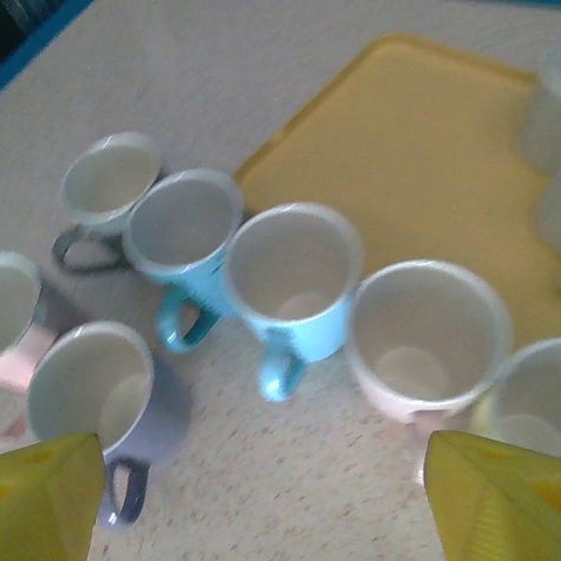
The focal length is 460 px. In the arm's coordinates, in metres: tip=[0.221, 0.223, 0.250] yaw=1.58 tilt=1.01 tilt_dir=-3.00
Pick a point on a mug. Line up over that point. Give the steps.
Mug: pixel (295, 262)
Going straight down, the gripper lands at: (340, 524)
Offset right in the picture ≈ -0.013 m
Offset up in the picture ≈ 0.168 m
Picture right, in the arm's axes = (cos(yaw), sin(yaw)) = (cos(1.58), sin(1.58)) = (-0.009, 1.000)
Picture up, in the arm's axes = (-sin(yaw), cos(yaw)) = (-1.000, -0.009)
Move = offset right * picture right + offset up * picture up = -0.013 * (-0.009, 1.000) + 0.168 * (-1.000, -0.009) = (-0.168, -0.015) m
Target = tip + move = (0.221, 0.223) + (-0.168, -0.015) = (0.053, 0.208) m
Length of the move = sqrt((-0.168)^2 + (-0.015)^2) = 0.169 m
Lined up already (within 0.02 m)? 0.169 >= 0.02, so no
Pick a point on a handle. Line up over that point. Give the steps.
Handle: pixel (112, 519)
Going straight down, the gripper lands at: (340, 524)
Offset right in the picture ≈ -0.127 m
Offset up in the picture ≈ 0.001 m
Picture right, in the arm's axes = (cos(yaw), sin(yaw)) = (cos(1.58), sin(1.58)) = (-0.009, 1.000)
Picture up, in the arm's axes = (-sin(yaw), cos(yaw)) = (-1.000, -0.009)
Move = offset right * picture right + offset up * picture up = -0.127 * (-0.009, 1.000) + 0.001 * (-1.000, -0.009) = (0.000, -0.127) m
Target = tip + move = (0.221, 0.223) + (0.000, -0.127) = (0.221, 0.096) m
Length of the move = sqrt(0.000^2 + (-0.127)^2) = 0.127 m
Lined up already (within 0.02 m)? 0.127 >= 0.02, so no
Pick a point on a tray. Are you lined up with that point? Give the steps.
Tray: pixel (403, 145)
Going straight down, the gripper lands at: (340, 524)
Offset right in the picture ≈ 0.089 m
Offset up in the picture ≈ 0.311 m
Picture right, in the arm's axes = (cos(yaw), sin(yaw)) = (cos(1.58), sin(1.58)) = (-0.009, 1.000)
Picture up, in the arm's axes = (-sin(yaw), cos(yaw)) = (-1.000, -0.009)
Move = offset right * picture right + offset up * picture up = 0.089 * (-0.009, 1.000) + 0.311 * (-1.000, -0.009) = (-0.312, 0.086) m
Target = tip + move = (0.221, 0.223) + (-0.312, 0.086) = (-0.091, 0.309) m
Length of the move = sqrt((-0.312)^2 + 0.086^2) = 0.324 m
Lined up (within 0.02 m)? 0.324 >= 0.02, so no
